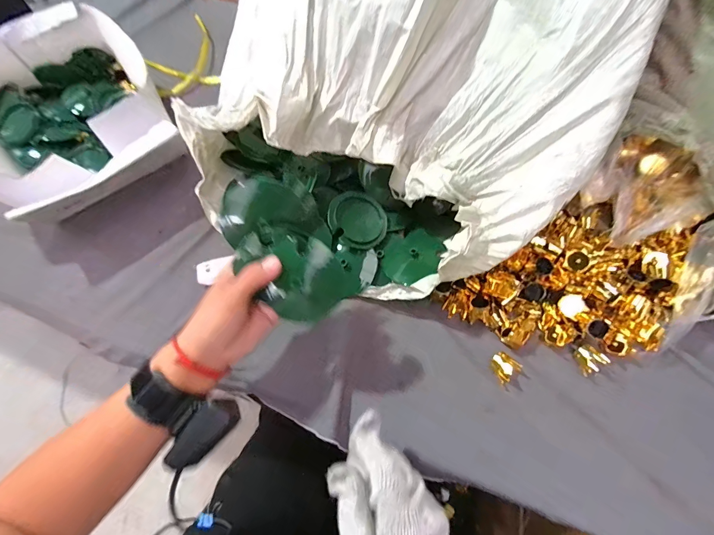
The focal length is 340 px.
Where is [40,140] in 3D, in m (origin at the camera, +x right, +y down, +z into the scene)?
(-0.474, -0.190, 0.515)

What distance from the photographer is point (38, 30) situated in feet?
1.753

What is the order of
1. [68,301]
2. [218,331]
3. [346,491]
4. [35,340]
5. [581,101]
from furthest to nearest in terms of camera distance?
1. [35,340]
2. [68,301]
3. [581,101]
4. [218,331]
5. [346,491]

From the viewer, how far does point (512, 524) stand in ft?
1.957

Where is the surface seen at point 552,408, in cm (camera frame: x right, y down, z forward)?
(20.8, 15.0, 36.5)

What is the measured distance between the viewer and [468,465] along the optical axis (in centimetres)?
35.3

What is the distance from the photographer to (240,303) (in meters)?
0.302

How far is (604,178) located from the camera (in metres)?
0.409

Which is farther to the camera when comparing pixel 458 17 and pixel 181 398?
pixel 458 17

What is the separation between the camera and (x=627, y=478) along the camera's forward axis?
0.338 metres

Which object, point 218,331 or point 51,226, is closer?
point 218,331

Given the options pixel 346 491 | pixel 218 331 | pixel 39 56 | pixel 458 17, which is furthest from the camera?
pixel 39 56

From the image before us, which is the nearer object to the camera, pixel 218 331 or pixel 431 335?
pixel 218 331

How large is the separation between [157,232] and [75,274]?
11.3 cm

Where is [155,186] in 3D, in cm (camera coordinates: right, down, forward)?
(-29.9, -12.0, 50.8)

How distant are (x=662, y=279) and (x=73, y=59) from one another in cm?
87.8

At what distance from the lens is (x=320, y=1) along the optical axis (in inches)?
14.59

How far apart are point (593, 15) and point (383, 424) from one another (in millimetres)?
459

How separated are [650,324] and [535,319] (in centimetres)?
12.1

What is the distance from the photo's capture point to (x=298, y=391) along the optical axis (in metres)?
0.384

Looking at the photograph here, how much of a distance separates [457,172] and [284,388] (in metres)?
0.308

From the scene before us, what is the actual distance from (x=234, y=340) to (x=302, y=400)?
0.112 meters

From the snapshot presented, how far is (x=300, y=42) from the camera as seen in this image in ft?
1.260
